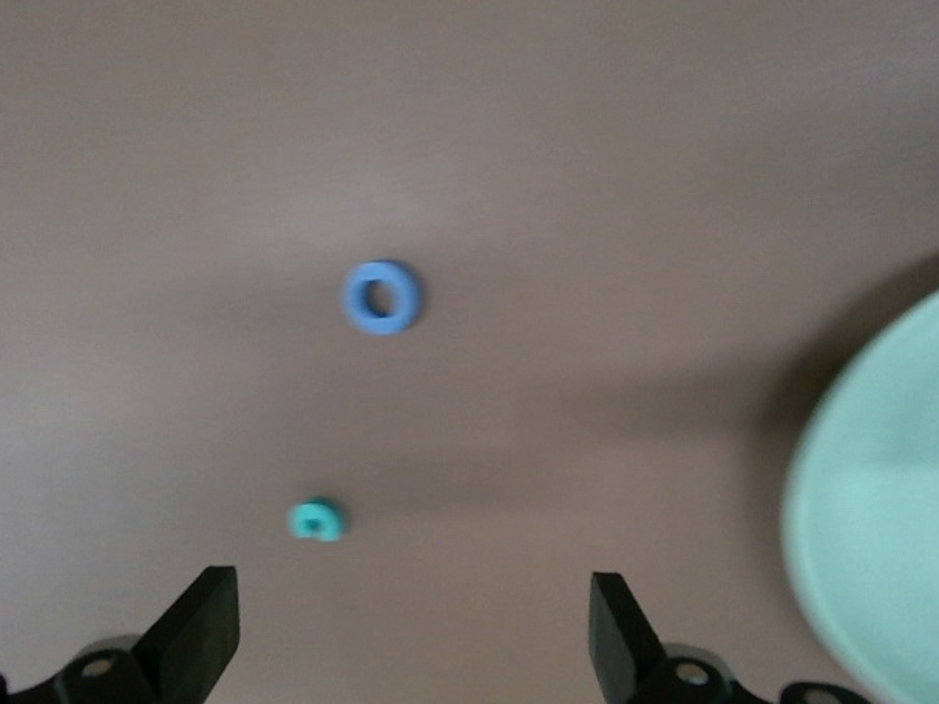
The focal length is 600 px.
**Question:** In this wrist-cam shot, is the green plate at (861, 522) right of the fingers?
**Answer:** Yep

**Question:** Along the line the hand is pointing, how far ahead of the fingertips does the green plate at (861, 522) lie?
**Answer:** About 0.06 meters

